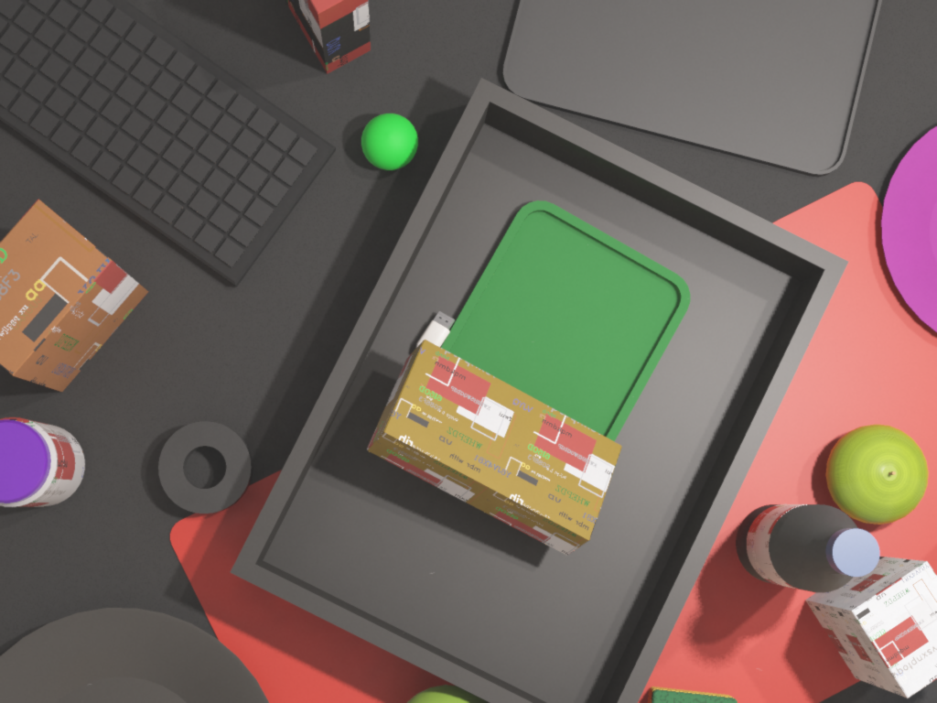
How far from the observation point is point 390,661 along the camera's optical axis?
1.288m

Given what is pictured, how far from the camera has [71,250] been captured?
1.135 meters

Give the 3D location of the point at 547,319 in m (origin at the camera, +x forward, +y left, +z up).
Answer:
(1.309, -0.060, 0.025)

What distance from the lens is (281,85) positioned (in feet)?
4.342

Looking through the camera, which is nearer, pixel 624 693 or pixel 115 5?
pixel 624 693

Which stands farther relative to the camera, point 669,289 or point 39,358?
point 669,289

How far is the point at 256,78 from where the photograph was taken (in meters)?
1.323

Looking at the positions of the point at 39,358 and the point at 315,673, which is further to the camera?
the point at 315,673

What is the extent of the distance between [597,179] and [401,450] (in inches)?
10.86

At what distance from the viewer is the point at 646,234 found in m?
1.321

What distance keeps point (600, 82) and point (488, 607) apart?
16.23 inches

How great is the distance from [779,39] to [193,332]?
508 mm

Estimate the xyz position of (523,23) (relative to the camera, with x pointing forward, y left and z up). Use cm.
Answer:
(133.3, -4.3, 25.5)

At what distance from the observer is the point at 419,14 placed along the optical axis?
4.374 ft

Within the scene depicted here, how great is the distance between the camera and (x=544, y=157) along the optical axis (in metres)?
1.323

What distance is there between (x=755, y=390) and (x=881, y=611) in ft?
0.657

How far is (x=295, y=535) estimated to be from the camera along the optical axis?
1.290 metres
